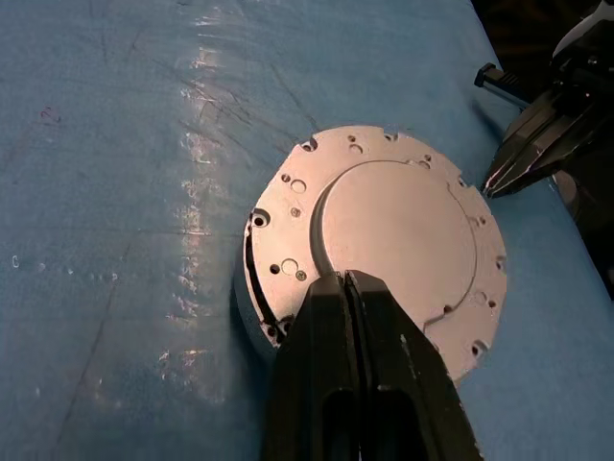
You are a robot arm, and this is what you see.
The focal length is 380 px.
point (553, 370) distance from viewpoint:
6.8 inches
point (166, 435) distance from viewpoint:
4.6 inches
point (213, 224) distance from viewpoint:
5.8 inches
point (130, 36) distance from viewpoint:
6.7 inches
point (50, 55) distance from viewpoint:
6.0 inches
